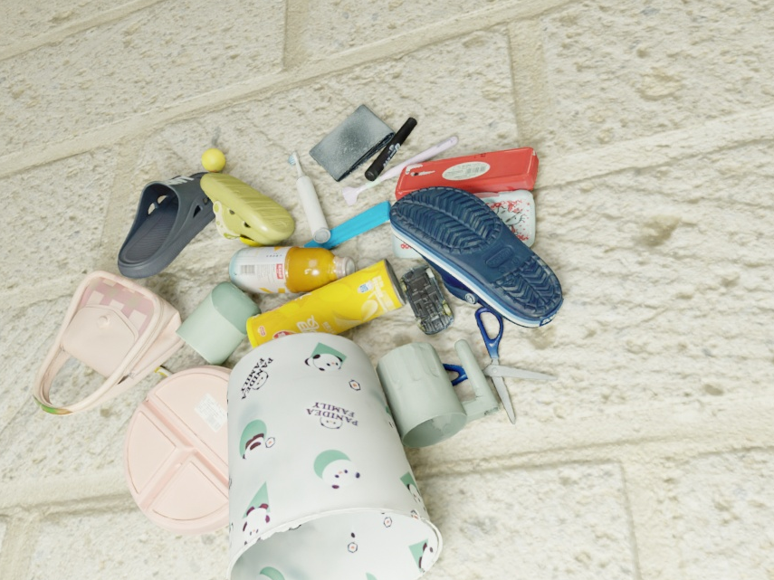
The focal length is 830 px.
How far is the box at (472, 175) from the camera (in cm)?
114.6
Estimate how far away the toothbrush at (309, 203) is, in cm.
128.7
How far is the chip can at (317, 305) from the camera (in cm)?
113.6
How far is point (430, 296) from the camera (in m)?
1.08
